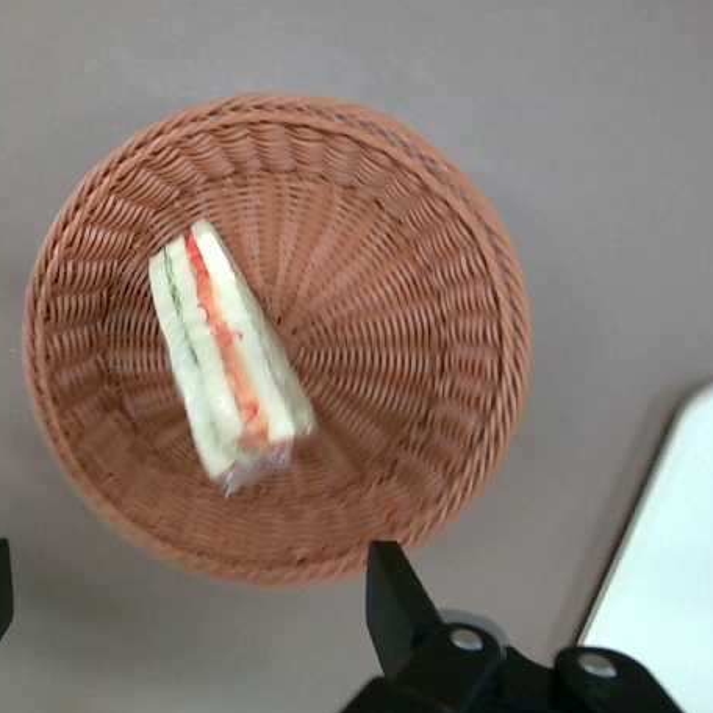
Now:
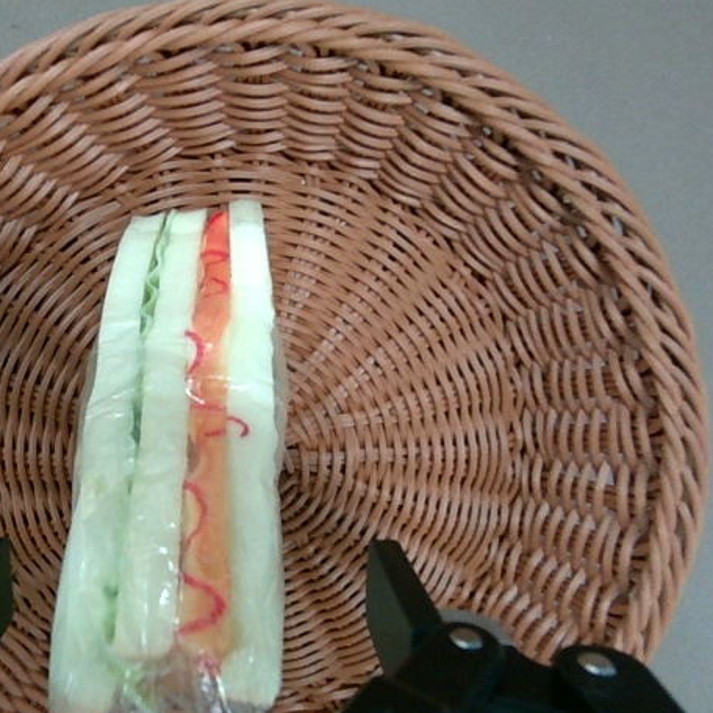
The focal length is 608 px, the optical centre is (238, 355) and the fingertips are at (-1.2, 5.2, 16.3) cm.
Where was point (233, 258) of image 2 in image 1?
[204, 255]
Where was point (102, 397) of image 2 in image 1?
[175, 353]
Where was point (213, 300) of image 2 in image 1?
[203, 283]
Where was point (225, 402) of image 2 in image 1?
[227, 327]
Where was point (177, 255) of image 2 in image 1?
[178, 268]
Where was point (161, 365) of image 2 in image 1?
[193, 325]
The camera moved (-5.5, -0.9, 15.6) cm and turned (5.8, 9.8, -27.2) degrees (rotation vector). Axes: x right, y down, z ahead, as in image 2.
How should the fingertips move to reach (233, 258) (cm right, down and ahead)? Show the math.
In image 1: (204, 255)
Lens distortion: small
Without the rotation = (204, 255) rotated by (-5.8, -9.8, 27.2) degrees = (139, 285)
Disparity in x = 139 - 233 = -94 px
Pixels from centre = 139 - 238 = -99 px
Depth = (focal length * move right - pixels from centre * move ahead) / disparity = (608 * (-5.5) - (-99) * 15.6) / (-94) = (-3344 - (-1544.4)) / (-94) = -1799.6 / (-94) = 19.1 cm
Right of the camera = (x - centre x) * depth / focal length = (233 - 238) * 19.1 / 608 = -0.2 cm
Down from the camera = (y - centre y) * depth / focal length = (258 - 355) * 19.1 / 608 = -3.0 cm
From the fingertips = (right, down, depth) - fingertips = (-0.2, -3.0, 19.1) - (-1.2, 5.2, 16.3) = (1.0, -8.2, 2.8) cm
Is that point where the fingertips would close? no
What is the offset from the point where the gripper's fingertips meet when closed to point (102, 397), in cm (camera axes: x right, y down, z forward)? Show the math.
In image 1: (175, 353)
Lens distortion: small
Without the rotation = (175, 353) rotated by (-5.8, -9.8, 27.2) degrees = (64, 359)
Disparity in x = 64 - 102 = -38 px
Pixels from centre = 64 - 238 = -174 px
Depth = (focal length * move right - pixels from centre * move ahead) / disparity = (608 * (-5.5) - (-174) * 15.6) / (-38) = (-3344 - (-2714.4)) / (-38) = -629.6 / (-38) = 16.6 cm
Right of the camera = (x - centre x) * depth / focal length = (102 - 238) * 16.6 / 608 = -3.7 cm
Down from the camera = (y - centre y) * depth / focal length = (397 - 355) * 16.6 / 608 = 1.1 cm
From the fingertips = (right, down, depth) - fingertips = (-3.7, 1.1, 16.6) - (-1.2, 5.2, 16.3) = (-2.5, -4.1, 0.3) cm
Is that point where the fingertips would close? no
